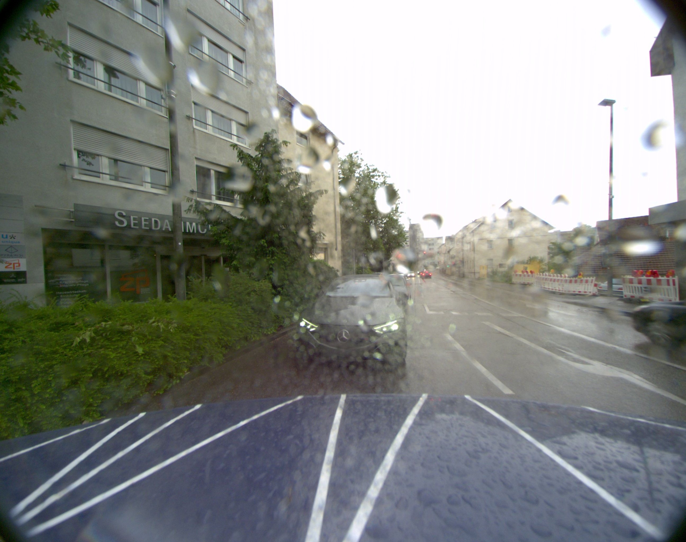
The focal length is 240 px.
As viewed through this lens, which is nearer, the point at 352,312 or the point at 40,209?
the point at 352,312

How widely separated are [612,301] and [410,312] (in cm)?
968

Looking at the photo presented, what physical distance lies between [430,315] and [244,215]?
765cm

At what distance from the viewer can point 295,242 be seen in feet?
23.7

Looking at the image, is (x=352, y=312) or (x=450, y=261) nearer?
(x=352, y=312)

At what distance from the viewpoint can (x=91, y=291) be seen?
8660 mm

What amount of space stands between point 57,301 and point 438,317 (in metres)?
13.0

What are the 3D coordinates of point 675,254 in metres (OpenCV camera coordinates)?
(12.58, -0.72, 9.14)

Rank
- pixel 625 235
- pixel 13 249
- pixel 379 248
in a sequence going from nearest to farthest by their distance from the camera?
pixel 13 249 < pixel 379 248 < pixel 625 235

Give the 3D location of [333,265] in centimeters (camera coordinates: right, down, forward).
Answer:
(-82, -60, 1792)

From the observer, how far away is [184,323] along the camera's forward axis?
4048 millimetres

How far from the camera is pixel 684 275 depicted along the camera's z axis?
29.2 ft

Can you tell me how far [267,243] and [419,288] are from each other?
19.5 meters

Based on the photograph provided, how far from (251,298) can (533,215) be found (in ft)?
140

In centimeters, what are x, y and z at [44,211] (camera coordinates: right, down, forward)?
(-760, -158, 612)

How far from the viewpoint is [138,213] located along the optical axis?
751cm

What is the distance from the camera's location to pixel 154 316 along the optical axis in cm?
375

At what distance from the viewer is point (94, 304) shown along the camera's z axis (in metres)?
8.65

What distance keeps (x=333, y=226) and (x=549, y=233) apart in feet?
113

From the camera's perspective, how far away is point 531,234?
3505 cm

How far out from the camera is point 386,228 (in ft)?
105

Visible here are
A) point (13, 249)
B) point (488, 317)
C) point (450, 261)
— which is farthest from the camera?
point (450, 261)

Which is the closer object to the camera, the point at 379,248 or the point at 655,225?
the point at 655,225
